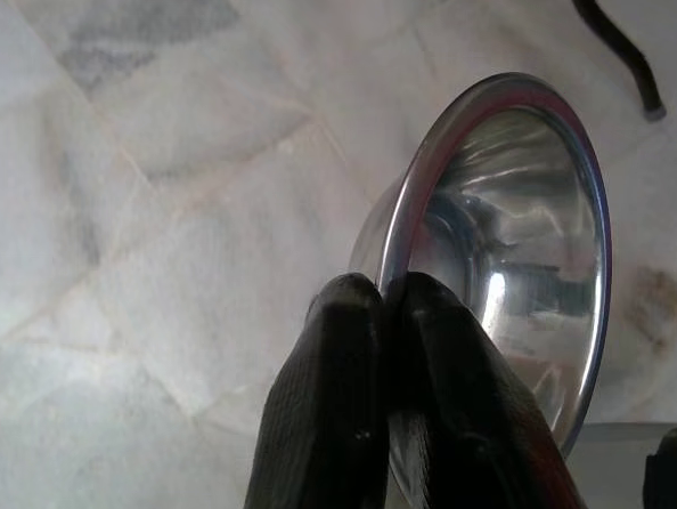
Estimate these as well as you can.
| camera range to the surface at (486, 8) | 71.7 cm |
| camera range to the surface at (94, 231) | 66.2 cm |
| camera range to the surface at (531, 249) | 17.9 cm |
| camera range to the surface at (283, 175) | 66.7 cm |
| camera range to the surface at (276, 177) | 66.7 cm |
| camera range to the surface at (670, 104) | 74.0 cm |
